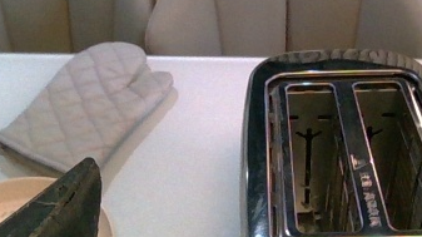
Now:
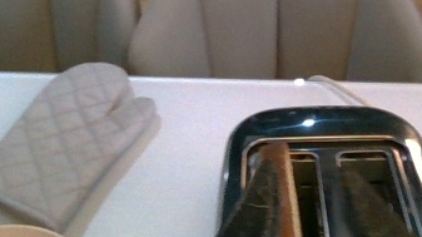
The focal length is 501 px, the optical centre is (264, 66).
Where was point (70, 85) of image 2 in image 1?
[91, 61]
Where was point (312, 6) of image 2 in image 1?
out of view
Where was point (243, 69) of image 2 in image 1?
[254, 55]
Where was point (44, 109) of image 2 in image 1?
[66, 81]
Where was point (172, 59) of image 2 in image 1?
[186, 42]
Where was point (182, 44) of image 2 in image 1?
[195, 28]
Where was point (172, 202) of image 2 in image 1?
[191, 161]
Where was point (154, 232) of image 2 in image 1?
[175, 187]
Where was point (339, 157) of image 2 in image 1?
[355, 87]
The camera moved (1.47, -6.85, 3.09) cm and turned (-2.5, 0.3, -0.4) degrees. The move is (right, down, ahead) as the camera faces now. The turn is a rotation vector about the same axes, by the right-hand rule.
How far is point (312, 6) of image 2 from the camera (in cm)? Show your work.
Match in image 1: out of view, so can't triangulate
Depth by eye ~ 88.0 cm
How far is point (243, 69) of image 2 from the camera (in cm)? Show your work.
Match in image 1: (254, 55)
Lens distortion: small
Corrected for the turn = (254, 55) rotated by (2.5, -0.3, 0.4) degrees = (252, 33)
Disparity in y = 33 - 69 = -36 px
Pixels from centre = 33 - 66 = -33 px
Depth = (focal length * move down - pixels from centre * move ahead) / disparity = (501 * (-6.85) - (-33) * 3.09) / (-36) = (-3431.85 - (-101.97)) / (-36) = -3329.88 / (-36) = 92.5 cm
